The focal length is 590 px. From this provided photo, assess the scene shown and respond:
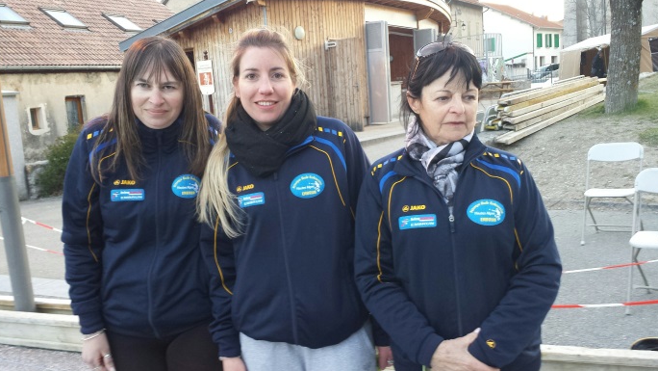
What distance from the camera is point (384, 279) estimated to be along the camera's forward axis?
6.81ft

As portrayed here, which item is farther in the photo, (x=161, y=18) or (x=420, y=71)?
(x=161, y=18)

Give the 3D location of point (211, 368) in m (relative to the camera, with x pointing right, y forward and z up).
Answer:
(-0.47, 2.38, -0.73)

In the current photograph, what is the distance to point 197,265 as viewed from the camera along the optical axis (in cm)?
238

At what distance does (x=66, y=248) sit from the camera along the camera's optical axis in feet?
8.13

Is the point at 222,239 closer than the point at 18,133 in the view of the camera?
Yes

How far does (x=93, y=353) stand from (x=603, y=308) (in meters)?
3.94

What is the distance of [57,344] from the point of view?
13.8 ft

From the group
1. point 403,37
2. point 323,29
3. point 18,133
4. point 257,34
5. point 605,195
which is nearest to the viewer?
point 257,34

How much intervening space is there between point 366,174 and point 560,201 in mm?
7175

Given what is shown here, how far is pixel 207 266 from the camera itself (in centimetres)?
235

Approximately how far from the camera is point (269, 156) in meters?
2.15

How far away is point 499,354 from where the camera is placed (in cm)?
185

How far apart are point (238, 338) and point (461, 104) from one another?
1227 mm

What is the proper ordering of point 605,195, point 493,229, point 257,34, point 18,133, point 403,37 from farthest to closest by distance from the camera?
1. point 403,37
2. point 18,133
3. point 605,195
4. point 257,34
5. point 493,229

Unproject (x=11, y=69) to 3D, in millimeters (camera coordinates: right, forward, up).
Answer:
(-8348, 15590, 3031)

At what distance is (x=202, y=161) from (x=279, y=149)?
402 millimetres

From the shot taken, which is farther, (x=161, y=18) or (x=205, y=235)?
(x=161, y=18)

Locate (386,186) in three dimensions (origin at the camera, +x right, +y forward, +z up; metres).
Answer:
(0.20, 2.05, 0.00)

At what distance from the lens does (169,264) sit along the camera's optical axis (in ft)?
7.69

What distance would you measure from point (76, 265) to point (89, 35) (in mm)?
19150

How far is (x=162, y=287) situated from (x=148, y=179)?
0.43 meters

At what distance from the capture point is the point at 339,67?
631 inches
